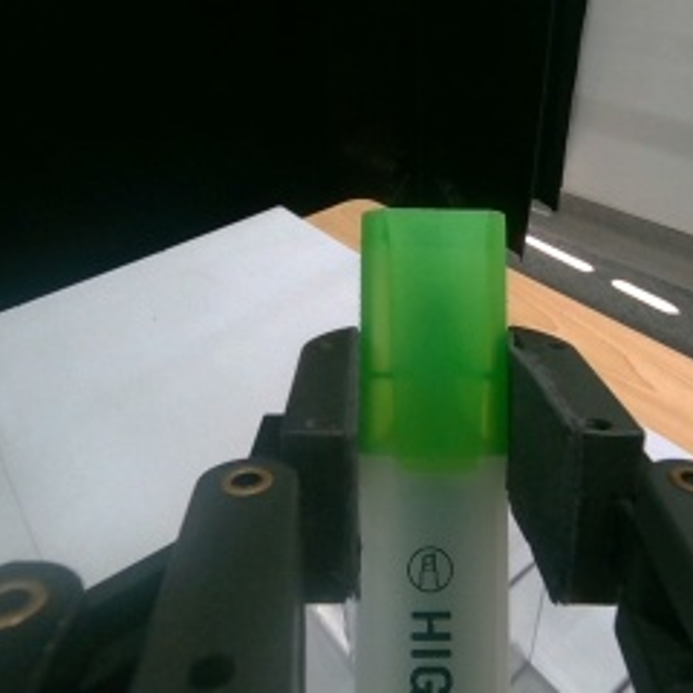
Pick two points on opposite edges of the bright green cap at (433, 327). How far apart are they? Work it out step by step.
True span ≈ 3.8 cm
Edge pixels: (433, 212), (433, 469)
Span in pixels = 469 - 212 = 257 px
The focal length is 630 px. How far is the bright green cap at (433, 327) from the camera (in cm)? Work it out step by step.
Distance = focal length * true span / span in pixels = 630 * 3.8 / 257 = 9.3 cm
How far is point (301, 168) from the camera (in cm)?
129.5
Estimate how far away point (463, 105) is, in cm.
135.4
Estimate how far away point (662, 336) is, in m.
1.455
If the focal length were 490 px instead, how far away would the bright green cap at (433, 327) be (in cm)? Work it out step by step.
Distance = focal length * true span / span in pixels = 490 * 3.8 / 257 = 7.2 cm
